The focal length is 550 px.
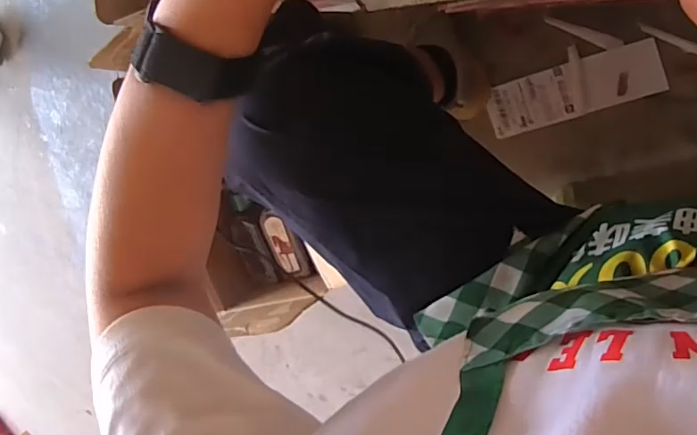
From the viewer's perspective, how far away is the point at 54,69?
4.282ft

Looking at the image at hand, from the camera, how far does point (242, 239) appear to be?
0.771 m

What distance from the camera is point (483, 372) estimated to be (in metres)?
0.241

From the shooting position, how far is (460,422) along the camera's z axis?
0.718 feet

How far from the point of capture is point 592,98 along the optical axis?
2.264ft

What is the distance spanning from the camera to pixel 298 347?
111.8 centimetres

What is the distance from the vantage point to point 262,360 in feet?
4.036

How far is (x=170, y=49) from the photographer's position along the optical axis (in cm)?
23.3

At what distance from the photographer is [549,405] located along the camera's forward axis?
20.7 cm
